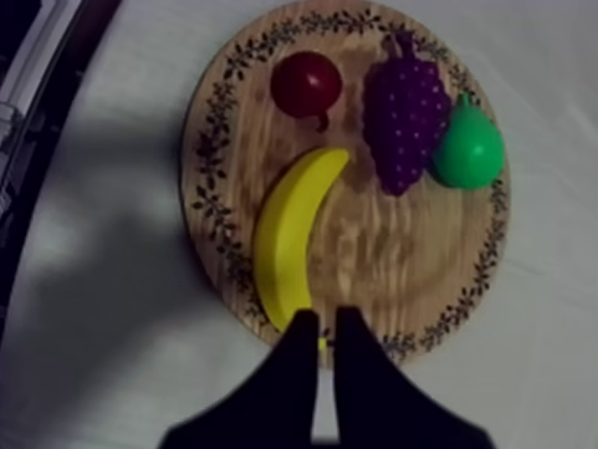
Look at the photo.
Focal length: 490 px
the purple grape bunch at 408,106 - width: 0.066 metres.
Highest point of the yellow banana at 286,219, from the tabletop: 0.041 metres.
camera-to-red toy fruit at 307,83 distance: 0.318 metres.
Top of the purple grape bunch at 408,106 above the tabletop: 0.046 metres.
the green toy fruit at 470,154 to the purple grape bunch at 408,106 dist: 0.066 metres.
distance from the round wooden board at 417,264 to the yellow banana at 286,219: 0.139 metres.
